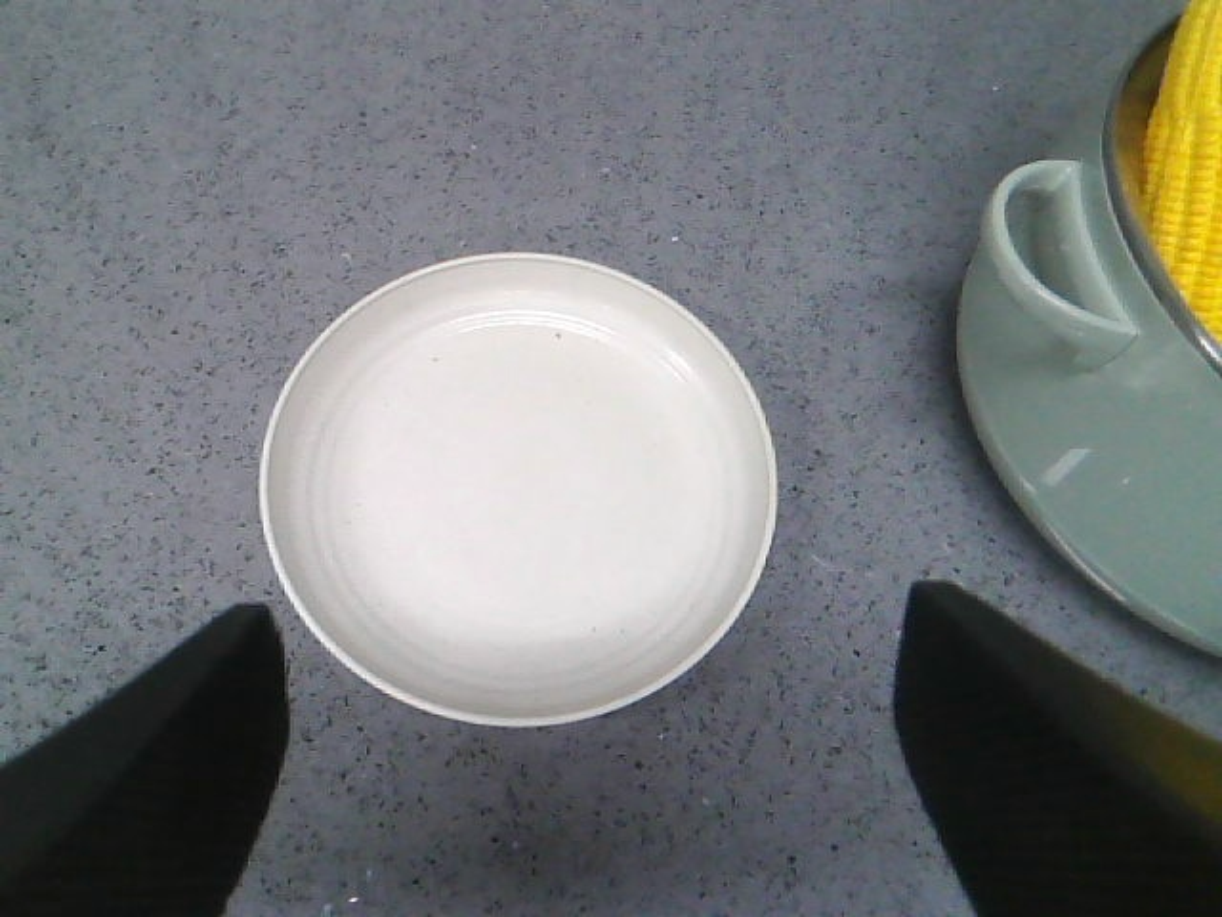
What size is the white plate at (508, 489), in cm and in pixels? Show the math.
Physical span ≈ 19.0 cm
Opposite edges: (260, 489), (776, 489)
Apparent span = 776 - 260 = 516 px
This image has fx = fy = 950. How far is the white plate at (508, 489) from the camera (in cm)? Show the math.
Depth = focal length · physical span / apparent span = 950 · 19.0 / 516 = 35.0 cm
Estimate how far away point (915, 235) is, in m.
0.464
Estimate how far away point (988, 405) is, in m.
0.371
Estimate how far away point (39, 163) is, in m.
0.442
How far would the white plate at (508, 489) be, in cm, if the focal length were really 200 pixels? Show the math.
Depth = focal length · physical span / apparent span = 200 · 19.0 / 516 = 7.4 cm
